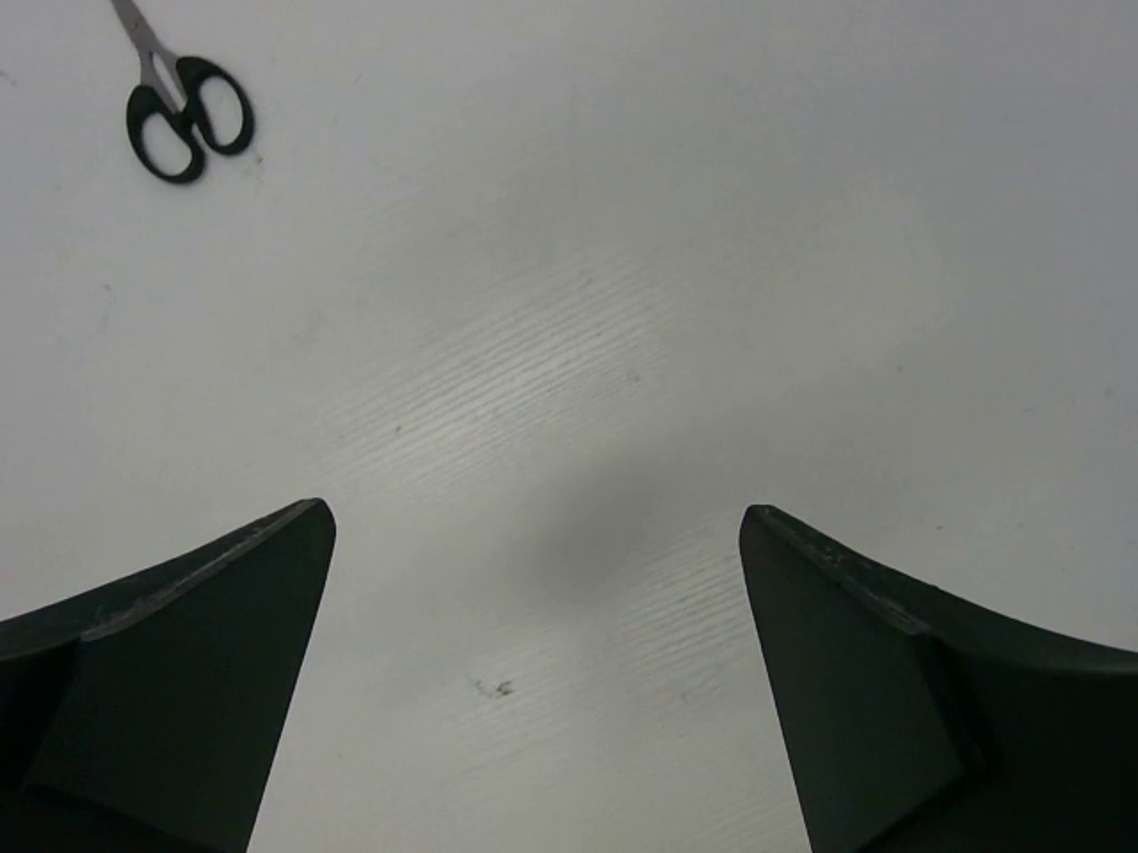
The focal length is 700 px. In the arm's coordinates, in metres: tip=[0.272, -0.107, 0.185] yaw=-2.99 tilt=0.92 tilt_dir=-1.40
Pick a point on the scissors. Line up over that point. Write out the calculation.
Scissors: pixel (152, 98)
Where the gripper would land: (562, 488)
Error right in the picture ≈ -0.196 m
Error up in the picture ≈ 0.184 m
Picture right, in the arm's axes = (cos(yaw), sin(yaw)) = (cos(-2.99), sin(-2.99)) = (-0.989, -0.151)
Picture up, in the arm's axes = (-sin(yaw), cos(yaw)) = (0.151, -0.989)
Move = error right × picture right + error up × picture up = -0.196 × (-0.989, -0.151) + 0.184 × (0.151, -0.989) = (0.222, -0.152) m
New position = tip + move = (0.272, -0.107) + (0.222, -0.152) = (0.494, -0.259) m
Distance to move = √(0.222² + (-0.152)²) = 0.269 m
Lined up already (within 0.02 m)? 0.269 ≥ 0.02, so no
